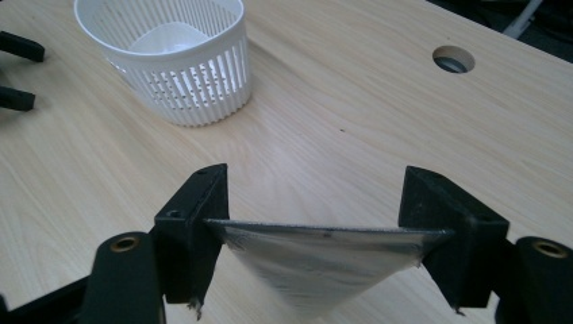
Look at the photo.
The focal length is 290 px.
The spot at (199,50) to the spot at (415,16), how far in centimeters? Approx. 31.7cm.
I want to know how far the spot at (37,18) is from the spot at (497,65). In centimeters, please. Approx. 61.7cm.
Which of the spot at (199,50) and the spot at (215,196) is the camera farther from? The spot at (199,50).
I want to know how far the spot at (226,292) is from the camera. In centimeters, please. Approx. 23.2cm.
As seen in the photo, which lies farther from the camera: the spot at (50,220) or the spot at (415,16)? The spot at (415,16).
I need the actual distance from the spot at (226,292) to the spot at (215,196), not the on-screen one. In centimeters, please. Approx. 17.3cm.
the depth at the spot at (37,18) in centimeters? Approx. 41.5cm.
